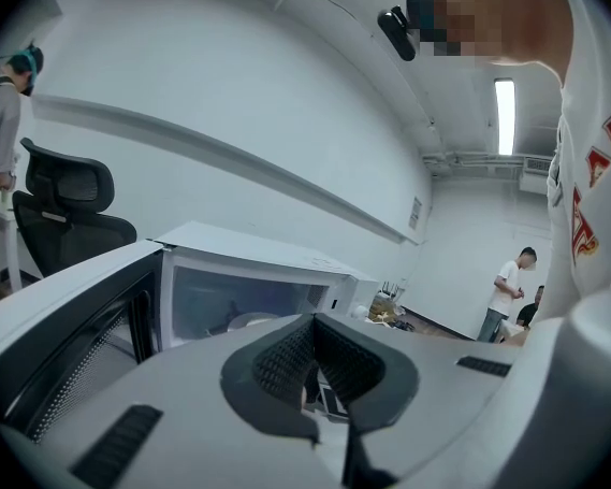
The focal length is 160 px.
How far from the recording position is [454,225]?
249.7cm

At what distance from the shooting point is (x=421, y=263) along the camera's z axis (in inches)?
116.79

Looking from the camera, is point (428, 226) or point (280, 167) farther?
point (428, 226)

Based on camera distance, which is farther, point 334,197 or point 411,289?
point 411,289

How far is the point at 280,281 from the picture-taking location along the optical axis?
10.79 inches

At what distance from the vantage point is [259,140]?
3.446 ft

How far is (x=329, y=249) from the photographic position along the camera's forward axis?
185.6 cm

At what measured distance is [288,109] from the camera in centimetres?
108.2

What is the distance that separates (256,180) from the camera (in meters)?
1.26

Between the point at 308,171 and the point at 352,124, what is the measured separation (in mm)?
816

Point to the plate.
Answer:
(249, 322)

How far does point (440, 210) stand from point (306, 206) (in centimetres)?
307.0

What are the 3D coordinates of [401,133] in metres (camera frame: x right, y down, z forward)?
(1.440, -1.664, 1.908)

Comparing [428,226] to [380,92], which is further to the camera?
[428,226]

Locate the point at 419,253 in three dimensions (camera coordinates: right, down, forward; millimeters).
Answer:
(2451, 213, 3059)

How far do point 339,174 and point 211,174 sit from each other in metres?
1.16

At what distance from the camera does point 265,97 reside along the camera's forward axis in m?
0.97

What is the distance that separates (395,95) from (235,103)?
201.6 centimetres
